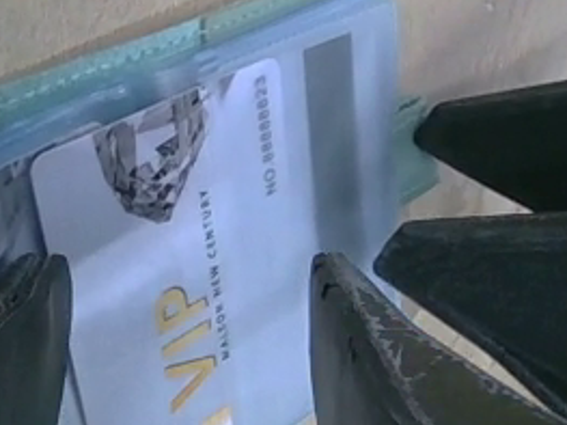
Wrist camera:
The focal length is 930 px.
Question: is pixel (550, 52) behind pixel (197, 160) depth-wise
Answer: yes

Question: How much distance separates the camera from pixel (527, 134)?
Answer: 21.4 cm

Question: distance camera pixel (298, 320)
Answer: 21.6 cm

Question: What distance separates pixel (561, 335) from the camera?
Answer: 17.6 cm

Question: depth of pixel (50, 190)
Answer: 15.1 cm

